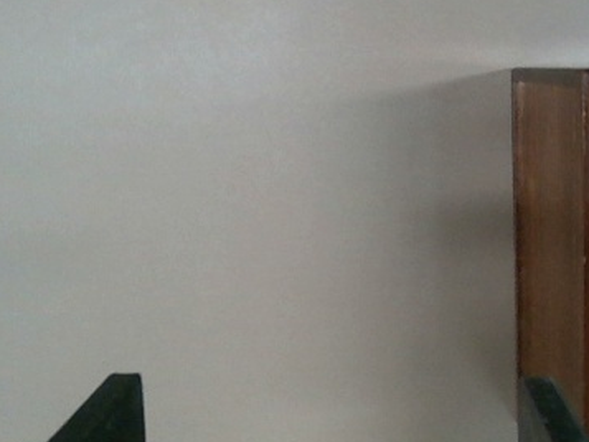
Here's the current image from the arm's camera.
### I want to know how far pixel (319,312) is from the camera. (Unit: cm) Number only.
62.7

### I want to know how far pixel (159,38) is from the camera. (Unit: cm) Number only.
58.8

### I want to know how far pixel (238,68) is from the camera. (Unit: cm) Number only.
58.4

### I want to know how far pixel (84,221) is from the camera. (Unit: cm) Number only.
63.8

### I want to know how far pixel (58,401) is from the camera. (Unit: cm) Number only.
68.5

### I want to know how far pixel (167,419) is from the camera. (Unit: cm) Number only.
67.4

